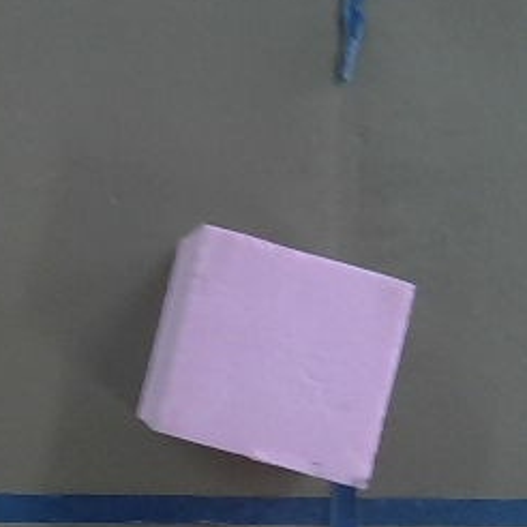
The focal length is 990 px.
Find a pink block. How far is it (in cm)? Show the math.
Pixel: (277, 350)
Opposite edges: (248, 455), (304, 253)
Apparent size = √((304 − 248)² + (455 − 253)²) = 210 px
True size ≈ 5.9 cm
Depth = focal length × true size ÷ apparent size = 990 × 5.9 ÷ 210 = 27.8 cm
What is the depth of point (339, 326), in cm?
27.9
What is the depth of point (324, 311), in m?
0.279
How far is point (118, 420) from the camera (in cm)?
33.3
